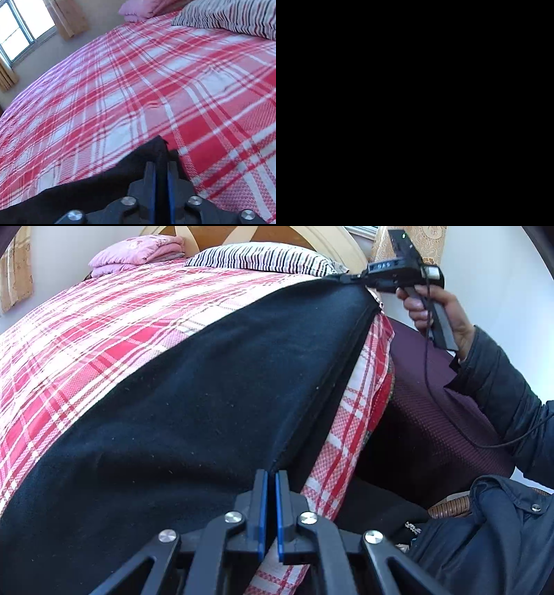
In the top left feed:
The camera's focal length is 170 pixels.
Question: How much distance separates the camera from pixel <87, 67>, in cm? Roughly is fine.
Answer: 74 cm

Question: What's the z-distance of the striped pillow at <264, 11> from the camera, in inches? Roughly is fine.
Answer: 10 in

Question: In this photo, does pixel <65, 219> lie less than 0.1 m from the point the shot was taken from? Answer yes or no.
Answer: yes

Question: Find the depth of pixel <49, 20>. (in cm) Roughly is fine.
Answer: 195 cm

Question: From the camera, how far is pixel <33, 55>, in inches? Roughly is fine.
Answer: 82 in

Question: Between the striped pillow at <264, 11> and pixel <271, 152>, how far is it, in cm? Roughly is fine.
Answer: 36 cm

